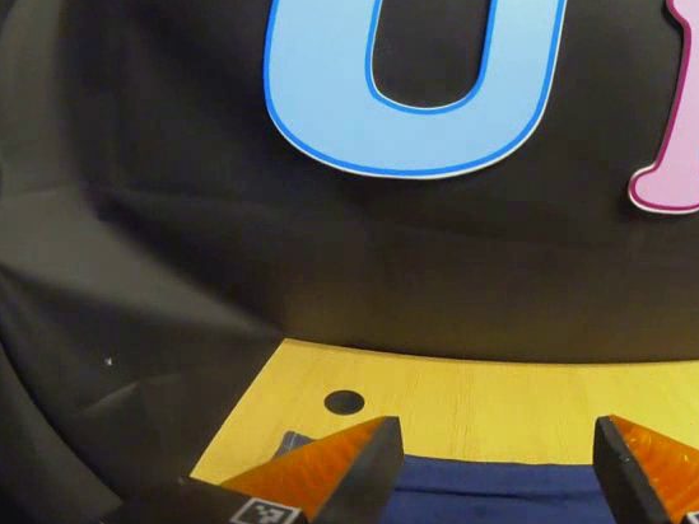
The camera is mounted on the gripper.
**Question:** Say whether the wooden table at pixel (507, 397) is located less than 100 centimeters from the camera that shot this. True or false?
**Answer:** True

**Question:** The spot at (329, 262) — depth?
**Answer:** About 52.1 centimeters

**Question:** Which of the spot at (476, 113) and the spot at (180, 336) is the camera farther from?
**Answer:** The spot at (180, 336)

